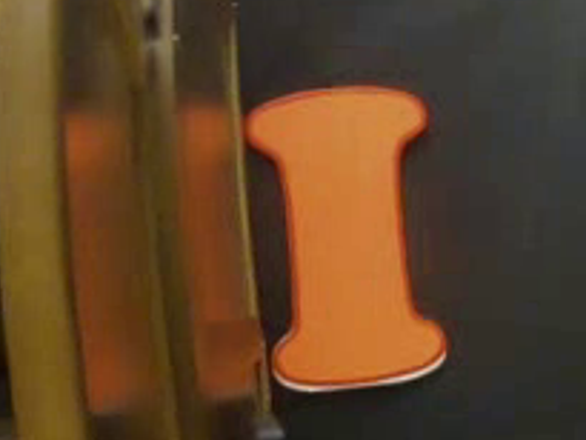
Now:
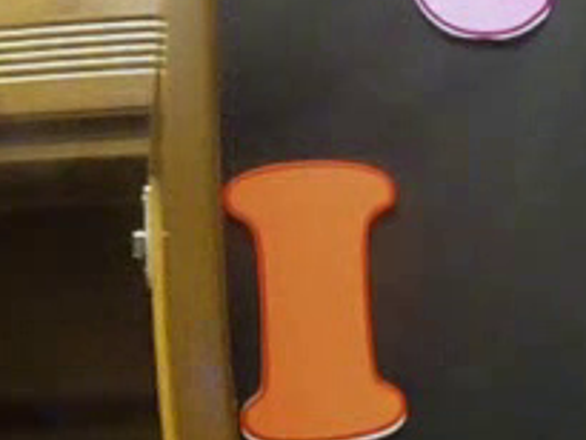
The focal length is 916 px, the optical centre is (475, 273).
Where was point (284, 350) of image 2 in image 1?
[315, 286]
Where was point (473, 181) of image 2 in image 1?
[510, 104]
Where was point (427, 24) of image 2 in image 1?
out of view
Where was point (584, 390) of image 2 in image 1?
out of view
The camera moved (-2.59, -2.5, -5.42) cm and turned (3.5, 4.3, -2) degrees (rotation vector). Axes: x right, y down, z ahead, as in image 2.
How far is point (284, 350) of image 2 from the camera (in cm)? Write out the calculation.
Same point in image 1: (315, 286)
Lens distortion: too large to triangulate
Depth by eye ≈ 91.2 cm
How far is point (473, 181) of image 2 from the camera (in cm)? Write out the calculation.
Same point in image 1: (510, 104)
Lens distortion: too large to triangulate
Depth by eye ≈ 101.1 cm
